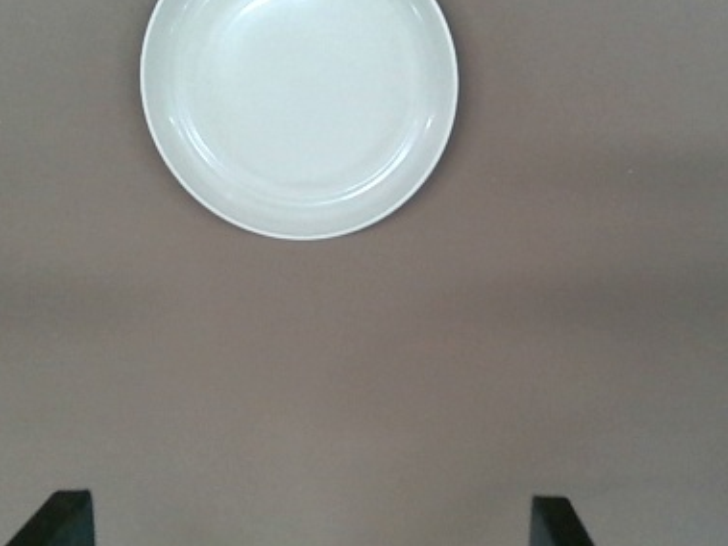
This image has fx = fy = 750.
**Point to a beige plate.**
(298, 81)

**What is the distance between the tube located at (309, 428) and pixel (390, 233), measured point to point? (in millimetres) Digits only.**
Not in this picture

